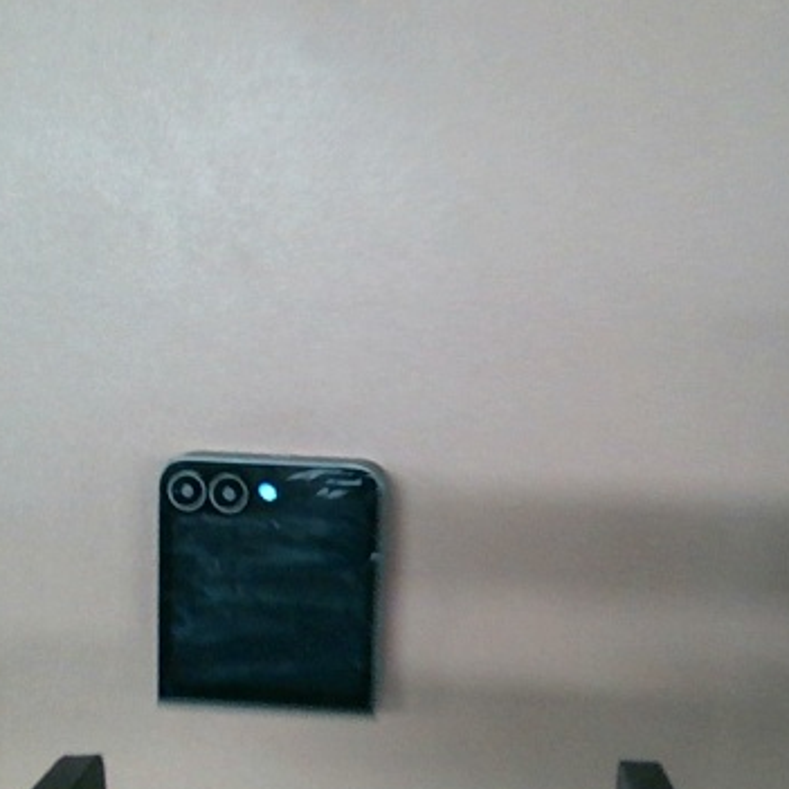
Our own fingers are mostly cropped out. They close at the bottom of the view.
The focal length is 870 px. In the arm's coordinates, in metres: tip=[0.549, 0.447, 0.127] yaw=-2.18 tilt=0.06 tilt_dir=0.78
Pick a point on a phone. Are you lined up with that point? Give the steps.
Phone: at (270, 587)
Spot straight below the gripper: (411, 605)
Gap right in the picture ~ -0.044 m
Gap up in the picture ~ 0.009 m
Picture right, in the arm's axes = (cos(yaw), sin(yaw)) = (cos(-2.18), sin(-2.18)) = (-0.572, -0.820)
Picture up, in the arm's axes = (-sin(yaw), cos(yaw)) = (0.820, -0.572)
Move = gap right * picture right + gap up * picture up = -0.044 * (-0.572, -0.820) + 0.009 * (0.820, -0.572) = (0.033, 0.031) m
Goal = tip + move = (0.549, 0.447) + (0.033, 0.031) = (0.582, 0.478) m
Length of the move = sqrt(0.033**2 + 0.031**2) = 0.045 m
Lined up (within 0.02 m)? 0.045 >= 0.02, so no
